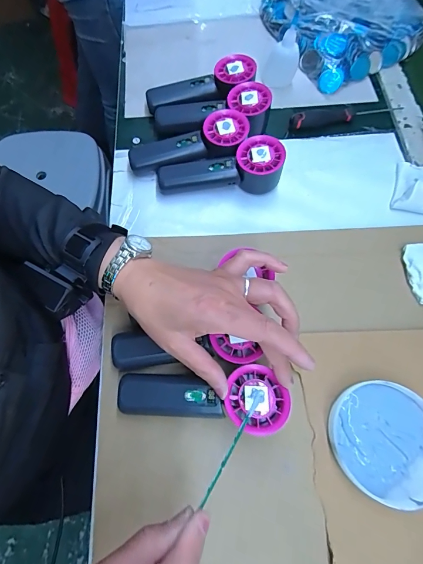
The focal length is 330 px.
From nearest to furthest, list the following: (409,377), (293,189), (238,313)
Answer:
(238,313) → (409,377) → (293,189)

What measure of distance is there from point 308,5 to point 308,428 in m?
0.623

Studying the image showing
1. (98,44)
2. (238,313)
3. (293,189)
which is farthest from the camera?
(98,44)

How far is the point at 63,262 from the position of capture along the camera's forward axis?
1.009 ft

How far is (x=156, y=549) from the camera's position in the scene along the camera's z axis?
217mm

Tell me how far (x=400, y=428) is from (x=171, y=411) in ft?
0.722

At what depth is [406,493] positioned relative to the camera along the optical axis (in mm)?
351

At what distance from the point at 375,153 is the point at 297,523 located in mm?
444

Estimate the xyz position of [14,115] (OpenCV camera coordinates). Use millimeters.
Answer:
(-885, -750, 1309)

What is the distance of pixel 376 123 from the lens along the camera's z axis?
0.494 meters

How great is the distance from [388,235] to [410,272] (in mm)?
50

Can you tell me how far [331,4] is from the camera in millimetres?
509

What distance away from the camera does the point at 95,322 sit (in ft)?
1.374

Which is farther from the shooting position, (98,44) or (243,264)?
(98,44)

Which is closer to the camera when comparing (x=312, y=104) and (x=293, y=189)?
(x=293, y=189)

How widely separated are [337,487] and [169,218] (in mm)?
325

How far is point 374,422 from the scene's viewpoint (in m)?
0.363

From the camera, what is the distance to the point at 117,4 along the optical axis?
1.799 ft

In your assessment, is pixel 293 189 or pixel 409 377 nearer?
pixel 409 377

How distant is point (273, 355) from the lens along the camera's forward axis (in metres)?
0.305

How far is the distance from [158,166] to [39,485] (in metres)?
0.430

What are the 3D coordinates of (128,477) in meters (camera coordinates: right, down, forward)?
(-0.087, 0.191, 0.346)

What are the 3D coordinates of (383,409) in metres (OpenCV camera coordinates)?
(0.160, 0.119, 0.366)
